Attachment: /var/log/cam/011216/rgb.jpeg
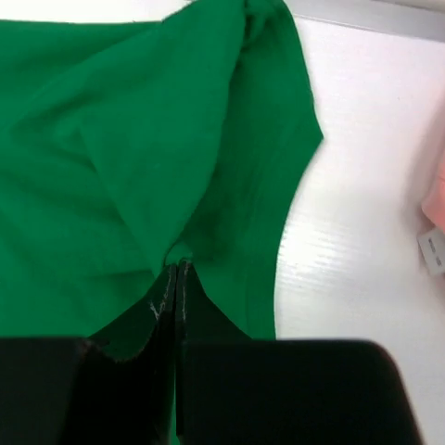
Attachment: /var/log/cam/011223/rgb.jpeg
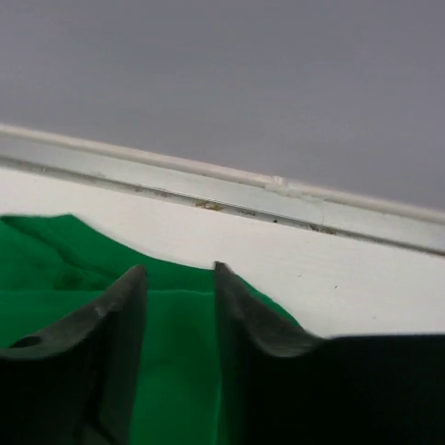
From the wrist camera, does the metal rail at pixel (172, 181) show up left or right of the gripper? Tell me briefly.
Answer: My answer: left.
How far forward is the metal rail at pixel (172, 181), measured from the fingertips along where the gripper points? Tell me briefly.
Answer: 5.4 in forward.
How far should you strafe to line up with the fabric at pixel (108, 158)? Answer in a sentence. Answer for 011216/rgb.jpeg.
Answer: It comes to 1.8 in to the left.
